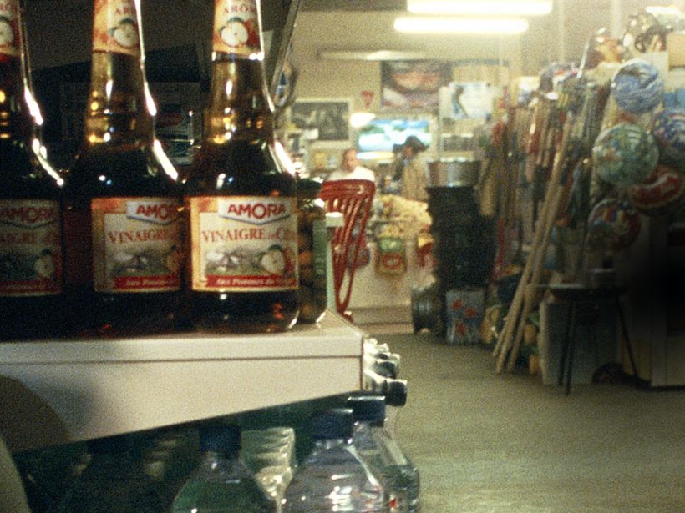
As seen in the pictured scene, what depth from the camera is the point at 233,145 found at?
1060mm

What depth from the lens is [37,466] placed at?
1.22 meters

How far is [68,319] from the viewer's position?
1098 mm

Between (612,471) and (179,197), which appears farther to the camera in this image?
(612,471)

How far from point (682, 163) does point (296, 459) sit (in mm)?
5330

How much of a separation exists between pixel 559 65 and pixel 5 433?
8020mm

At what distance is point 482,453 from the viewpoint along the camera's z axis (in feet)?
15.6

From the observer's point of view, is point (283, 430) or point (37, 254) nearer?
point (37, 254)

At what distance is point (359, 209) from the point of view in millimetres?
4966

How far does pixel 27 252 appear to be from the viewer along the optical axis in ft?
3.37

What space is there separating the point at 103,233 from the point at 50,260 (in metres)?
0.06

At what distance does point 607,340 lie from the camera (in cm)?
694

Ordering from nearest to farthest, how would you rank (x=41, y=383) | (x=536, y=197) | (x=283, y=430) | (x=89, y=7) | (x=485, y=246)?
(x=41, y=383)
(x=283, y=430)
(x=89, y=7)
(x=536, y=197)
(x=485, y=246)

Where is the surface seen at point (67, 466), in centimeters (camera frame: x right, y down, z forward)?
(-30, 23, 120)

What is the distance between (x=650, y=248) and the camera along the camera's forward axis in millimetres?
6464

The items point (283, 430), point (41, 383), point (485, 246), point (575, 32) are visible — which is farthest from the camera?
point (575, 32)

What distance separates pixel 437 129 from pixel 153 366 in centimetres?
1252

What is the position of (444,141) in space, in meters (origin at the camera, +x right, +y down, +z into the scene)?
(1.26, -1.42, 13.08)

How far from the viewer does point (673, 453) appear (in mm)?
4667

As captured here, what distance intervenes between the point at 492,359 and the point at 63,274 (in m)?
7.19

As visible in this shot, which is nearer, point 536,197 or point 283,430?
point 283,430

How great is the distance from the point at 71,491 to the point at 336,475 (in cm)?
27

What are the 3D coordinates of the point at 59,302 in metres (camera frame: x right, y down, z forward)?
(-0.28, 0.05, 1.08)
